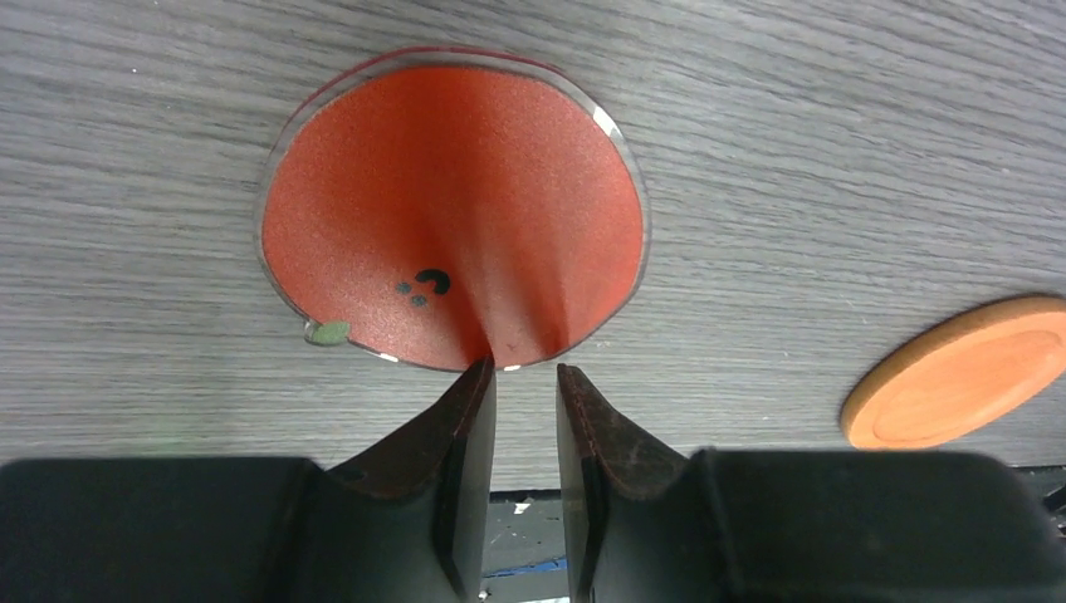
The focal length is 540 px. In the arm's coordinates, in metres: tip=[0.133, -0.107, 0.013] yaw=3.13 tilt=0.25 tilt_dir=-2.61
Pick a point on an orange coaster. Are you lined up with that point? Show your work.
Orange coaster: at (453, 225)
Spot straight below the gripper: (519, 362)
Offset right in the image ≈ -0.014 m
Offset up in the image ≈ 0.049 m
Image right, in the arm's axes = (cos(yaw), sin(yaw)) = (cos(3.13), sin(3.13)) = (-1.000, 0.012)
Image up, in the arm's axes = (-sin(yaw), cos(yaw)) = (-0.012, -1.000)
Move = offset right × image right + offset up × image up = -0.014 × (-1.000, 0.012) + 0.049 × (-0.012, -1.000) = (0.013, -0.049) m
Target = tip + move = (0.133, -0.107) + (0.013, -0.049) = (0.146, -0.156) m
Length of the move = √(0.013² + (-0.049)²) = 0.051 m
Lined up (within 0.02 m)? 0.051 ≥ 0.02, so no
